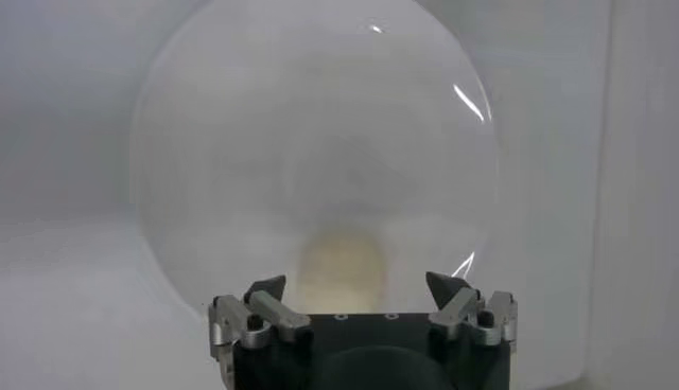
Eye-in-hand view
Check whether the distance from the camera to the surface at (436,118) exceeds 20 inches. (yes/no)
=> No
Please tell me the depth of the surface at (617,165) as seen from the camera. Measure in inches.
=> 15.7
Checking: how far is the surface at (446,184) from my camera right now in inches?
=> 13.1
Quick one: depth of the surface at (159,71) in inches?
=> 9.8
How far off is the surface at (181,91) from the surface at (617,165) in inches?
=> 18.1
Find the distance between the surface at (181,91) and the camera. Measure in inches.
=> 10.1
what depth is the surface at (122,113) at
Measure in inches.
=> 10.0
